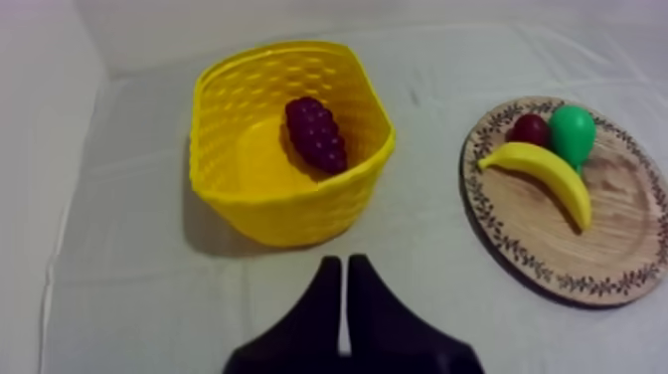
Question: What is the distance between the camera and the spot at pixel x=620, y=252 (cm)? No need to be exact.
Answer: 36 centimeters

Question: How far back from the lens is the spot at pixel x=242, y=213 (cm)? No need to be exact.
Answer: 33 centimeters

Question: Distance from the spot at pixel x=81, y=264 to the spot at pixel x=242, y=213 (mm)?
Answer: 265 millimeters

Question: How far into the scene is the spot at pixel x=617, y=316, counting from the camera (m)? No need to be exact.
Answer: 0.32 meters

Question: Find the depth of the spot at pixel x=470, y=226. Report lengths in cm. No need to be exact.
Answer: 41 centimeters

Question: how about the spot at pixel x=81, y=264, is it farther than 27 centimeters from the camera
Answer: yep

